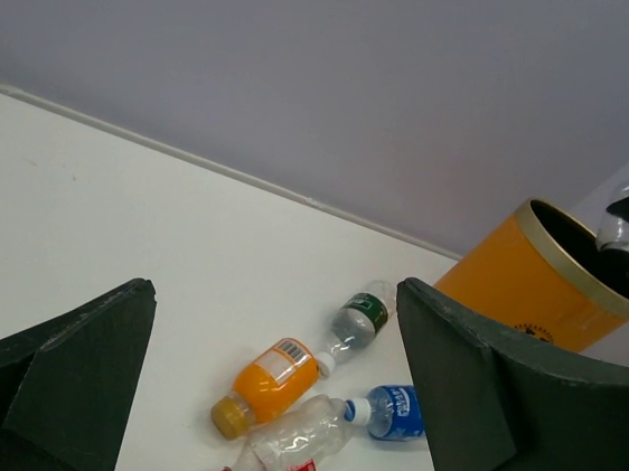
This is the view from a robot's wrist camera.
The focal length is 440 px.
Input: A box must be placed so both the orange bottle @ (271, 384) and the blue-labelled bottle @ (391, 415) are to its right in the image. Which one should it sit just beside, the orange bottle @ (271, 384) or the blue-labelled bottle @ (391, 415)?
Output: The orange bottle
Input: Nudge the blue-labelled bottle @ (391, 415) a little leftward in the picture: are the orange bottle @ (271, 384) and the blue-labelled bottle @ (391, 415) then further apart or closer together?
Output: Closer together
